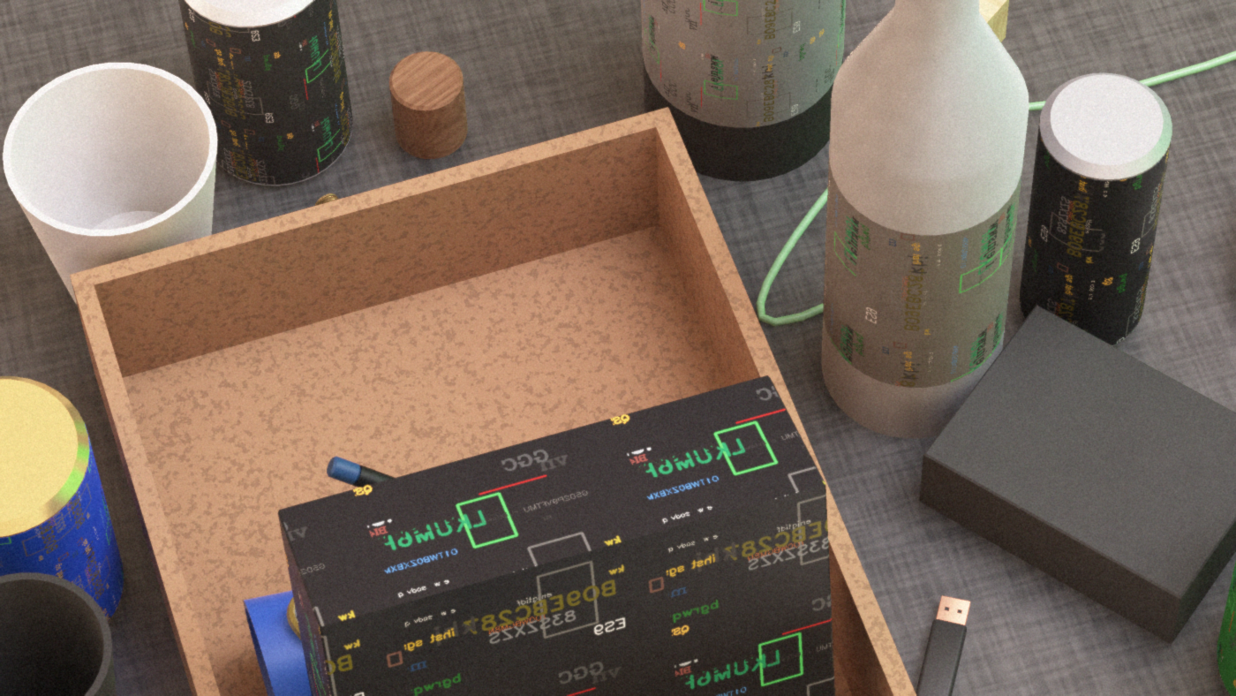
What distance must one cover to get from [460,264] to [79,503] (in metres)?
0.232

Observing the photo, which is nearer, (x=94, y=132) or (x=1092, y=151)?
(x=1092, y=151)

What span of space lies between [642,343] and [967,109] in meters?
0.247

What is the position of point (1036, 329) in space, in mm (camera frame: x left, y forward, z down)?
(-174, 1592, -8)

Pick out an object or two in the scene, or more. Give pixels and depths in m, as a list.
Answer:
- box (1093, 472): 1.553 m
- can (1096, 203): 1.535 m

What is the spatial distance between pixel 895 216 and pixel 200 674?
0.320m

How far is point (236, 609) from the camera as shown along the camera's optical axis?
1569 millimetres

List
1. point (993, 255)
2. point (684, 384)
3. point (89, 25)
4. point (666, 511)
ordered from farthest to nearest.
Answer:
point (89, 25) > point (684, 384) > point (993, 255) > point (666, 511)

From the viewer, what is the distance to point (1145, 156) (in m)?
1.522

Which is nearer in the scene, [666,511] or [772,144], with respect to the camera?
[666,511]

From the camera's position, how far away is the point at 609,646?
1397 mm

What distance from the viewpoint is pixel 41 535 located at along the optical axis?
4.856 ft

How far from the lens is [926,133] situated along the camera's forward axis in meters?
1.442

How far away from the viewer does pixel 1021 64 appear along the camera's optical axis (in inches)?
67.53

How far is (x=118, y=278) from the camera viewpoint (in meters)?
1.573

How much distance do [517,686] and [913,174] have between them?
0.247m

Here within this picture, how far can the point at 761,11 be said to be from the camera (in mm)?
1583

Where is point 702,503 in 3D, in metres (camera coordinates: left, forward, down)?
(-0.030, 1.374, 0.056)
